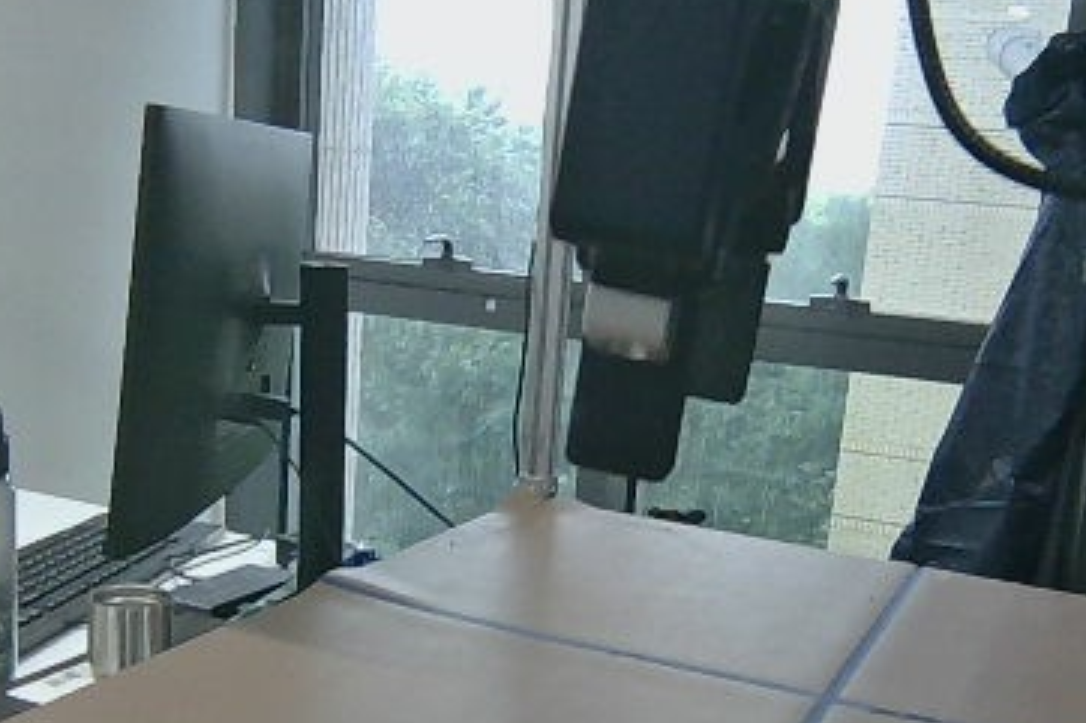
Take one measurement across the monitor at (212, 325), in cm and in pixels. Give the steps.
Real size ≈ 31.8 cm
Opposite edges: (196, 515), (231, 121)
Size in pixels = sqrt((231 - 196)^2 + (515 - 121)^2) = 396 px
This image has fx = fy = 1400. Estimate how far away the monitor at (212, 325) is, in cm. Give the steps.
Depth = focal length * real size / size in pixels = 1400 * 31.8 / 396 = 112.4 cm
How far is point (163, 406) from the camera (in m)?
1.03
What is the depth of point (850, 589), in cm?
120.7
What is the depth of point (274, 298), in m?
1.29
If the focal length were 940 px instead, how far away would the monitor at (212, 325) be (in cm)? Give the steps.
Depth = focal length * real size / size in pixels = 940 * 31.8 / 396 = 75.5 cm
